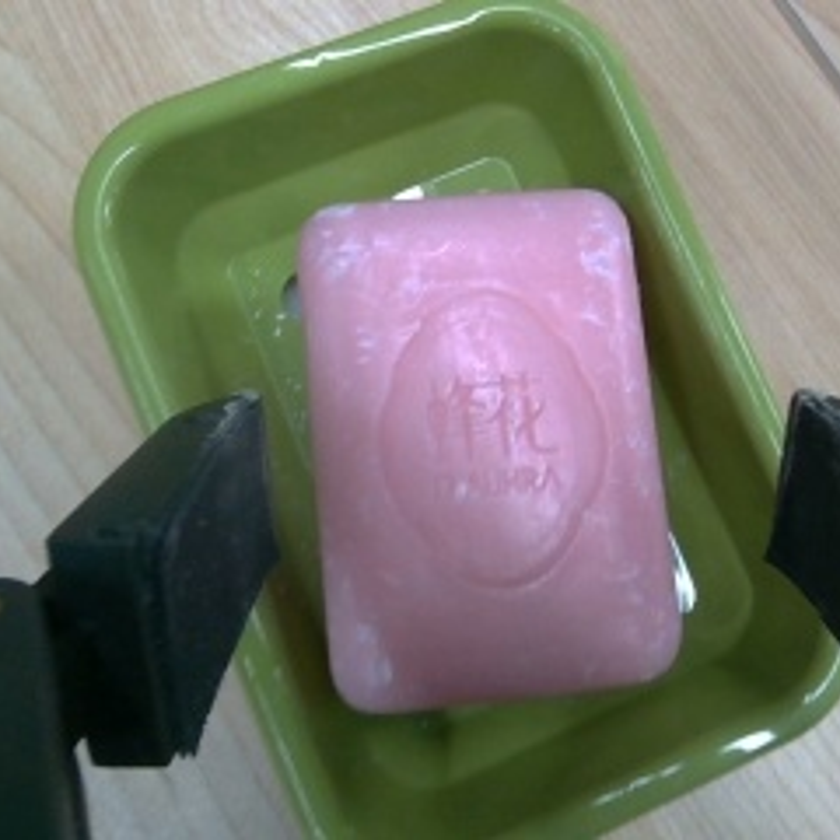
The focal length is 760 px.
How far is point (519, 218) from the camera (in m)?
0.12
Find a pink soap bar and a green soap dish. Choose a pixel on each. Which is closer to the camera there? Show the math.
Pink soap bar: at (502, 600), depth ~ 11.2 cm
Green soap dish: at (470, 99), depth ~ 14.1 cm
Comparison: 11.2 < 14.1
Closer to the camera: pink soap bar
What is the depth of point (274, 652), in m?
0.11
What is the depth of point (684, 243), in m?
0.12
